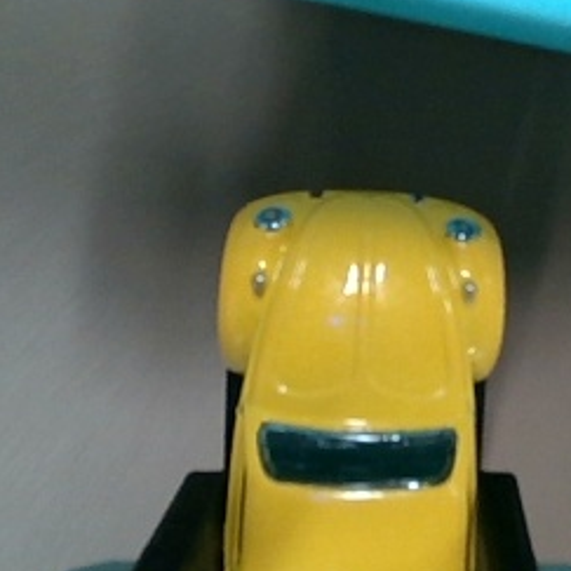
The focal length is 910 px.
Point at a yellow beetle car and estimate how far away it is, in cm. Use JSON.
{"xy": [358, 313], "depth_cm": 14.5}
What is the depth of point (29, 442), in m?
0.20
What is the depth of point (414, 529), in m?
0.14
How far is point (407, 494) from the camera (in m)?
0.14
